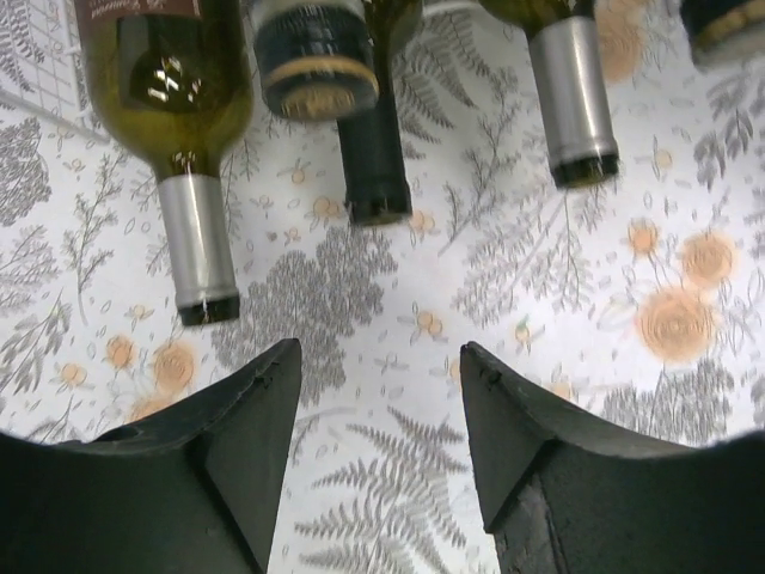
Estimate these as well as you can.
With the dark bottle at (723, 29) as the goal, is the required motion of the wine bottle at (312, 44) to the left or to the right in the image? -> right
Does forward motion of 2 centimetres put the gripper's fingertips on the far side of the point level with the dark bottle at (723, 29)? -> no
